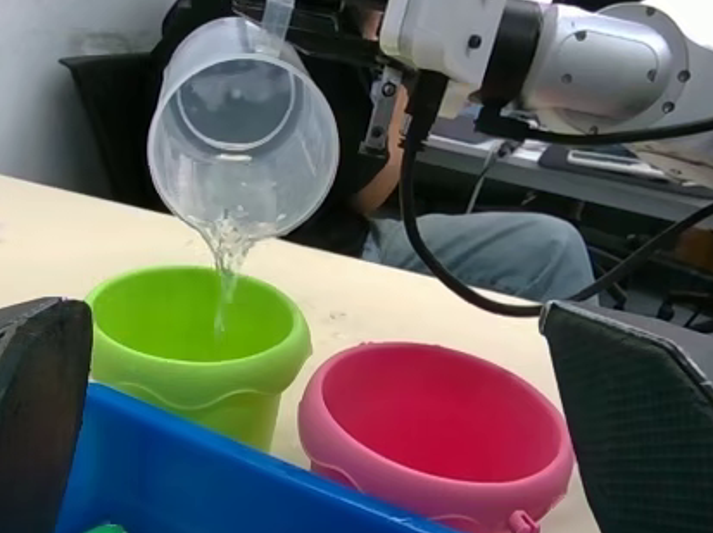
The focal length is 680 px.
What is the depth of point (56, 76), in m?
0.942
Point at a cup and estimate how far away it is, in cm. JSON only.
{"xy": [240, 133], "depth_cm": 34.6}
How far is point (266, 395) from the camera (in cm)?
30.1
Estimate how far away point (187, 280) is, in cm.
36.1
